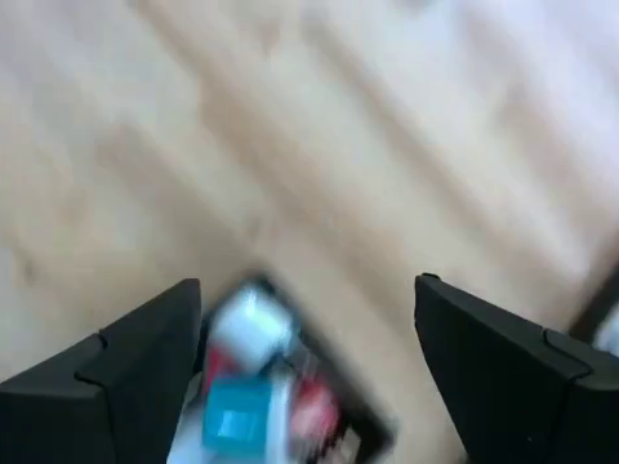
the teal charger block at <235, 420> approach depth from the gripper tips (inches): 2
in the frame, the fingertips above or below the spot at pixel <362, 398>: above
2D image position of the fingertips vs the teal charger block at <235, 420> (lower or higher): higher
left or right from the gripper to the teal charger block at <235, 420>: left
